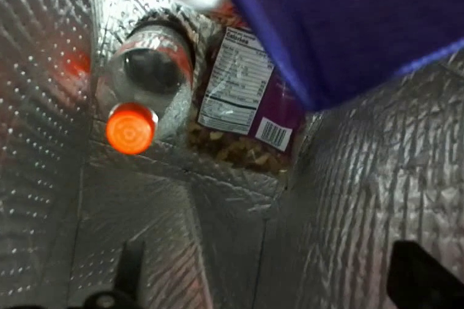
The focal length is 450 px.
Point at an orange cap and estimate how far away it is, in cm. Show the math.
Location: (132, 119)
Edges: (123, 153), (137, 104)
Span in the image = √((137 − 123)² + (153 − 104)²) = 51 px
Physical span ≈ 3.2 cm
Distance from the camera = focal length × physical span ÷ span in the image = 450 × 3.2 ÷ 51 = 28.2 cm
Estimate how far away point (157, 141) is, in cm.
49.4
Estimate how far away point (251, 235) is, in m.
0.490
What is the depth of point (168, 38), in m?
0.373
